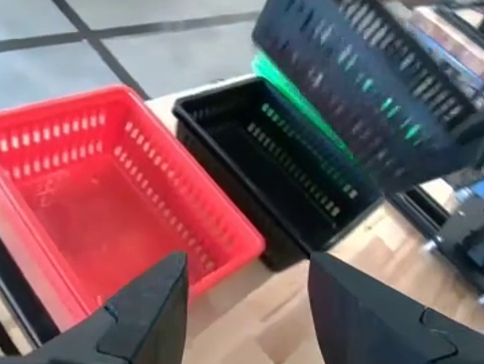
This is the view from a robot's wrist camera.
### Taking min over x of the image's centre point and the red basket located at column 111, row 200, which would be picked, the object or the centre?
The object.

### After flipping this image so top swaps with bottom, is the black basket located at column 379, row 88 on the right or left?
Right.

